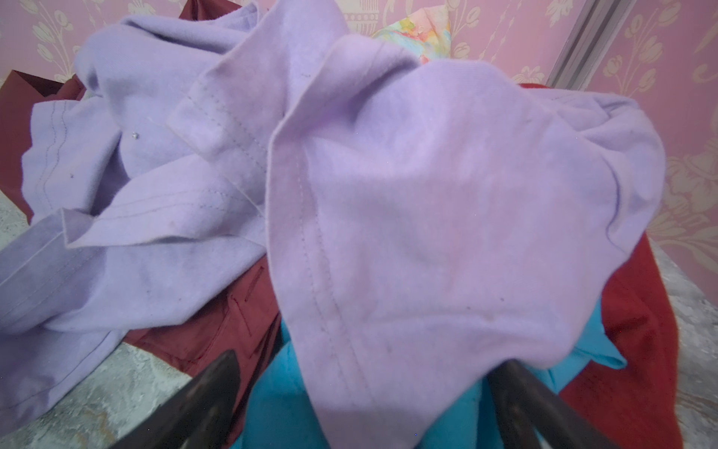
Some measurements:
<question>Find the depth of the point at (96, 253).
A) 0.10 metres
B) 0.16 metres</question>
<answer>B)</answer>
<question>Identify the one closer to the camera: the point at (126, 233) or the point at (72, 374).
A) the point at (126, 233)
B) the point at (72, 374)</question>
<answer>A)</answer>
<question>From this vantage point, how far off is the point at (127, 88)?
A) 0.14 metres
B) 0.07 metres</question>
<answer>A)</answer>
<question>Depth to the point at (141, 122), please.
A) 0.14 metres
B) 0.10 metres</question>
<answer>A)</answer>
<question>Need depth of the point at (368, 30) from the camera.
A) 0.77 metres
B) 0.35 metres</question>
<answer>B)</answer>
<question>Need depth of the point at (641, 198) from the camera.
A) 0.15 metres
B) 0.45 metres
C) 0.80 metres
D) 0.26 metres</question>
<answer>A)</answer>
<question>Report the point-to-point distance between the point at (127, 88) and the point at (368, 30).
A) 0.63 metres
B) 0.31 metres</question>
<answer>B)</answer>
